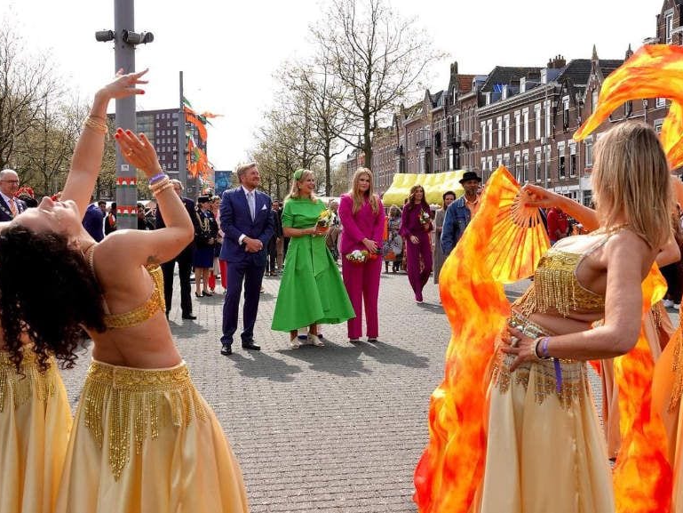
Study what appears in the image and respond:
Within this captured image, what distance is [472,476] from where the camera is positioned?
3560mm

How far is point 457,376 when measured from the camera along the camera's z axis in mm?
3759

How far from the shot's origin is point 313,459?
525 cm

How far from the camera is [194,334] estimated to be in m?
10.8

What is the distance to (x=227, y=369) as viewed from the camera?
833cm

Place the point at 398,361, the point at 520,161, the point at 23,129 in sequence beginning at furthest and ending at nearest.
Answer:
the point at 520,161, the point at 23,129, the point at 398,361

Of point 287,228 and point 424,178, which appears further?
point 424,178

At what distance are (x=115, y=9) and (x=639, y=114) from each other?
40.1 meters

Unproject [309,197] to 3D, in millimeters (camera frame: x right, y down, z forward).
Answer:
(-392, -719, 9610)

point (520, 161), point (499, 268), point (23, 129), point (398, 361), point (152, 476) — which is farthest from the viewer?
point (520, 161)

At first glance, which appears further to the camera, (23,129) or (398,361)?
(23,129)

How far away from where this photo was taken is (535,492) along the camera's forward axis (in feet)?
9.76

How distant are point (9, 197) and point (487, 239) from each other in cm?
707

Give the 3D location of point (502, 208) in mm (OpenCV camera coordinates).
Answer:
(824, -246, 4010)

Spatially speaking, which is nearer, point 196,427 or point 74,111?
point 196,427

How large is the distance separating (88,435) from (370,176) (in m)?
7.18

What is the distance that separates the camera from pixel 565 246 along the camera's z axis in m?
3.02

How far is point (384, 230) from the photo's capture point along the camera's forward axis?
1023cm

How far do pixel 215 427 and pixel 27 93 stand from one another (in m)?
30.5

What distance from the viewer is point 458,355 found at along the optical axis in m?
3.82

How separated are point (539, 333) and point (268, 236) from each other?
22.4 feet

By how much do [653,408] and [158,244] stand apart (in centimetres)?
264

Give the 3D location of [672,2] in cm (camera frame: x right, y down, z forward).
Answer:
(1748, -1340, 4128)
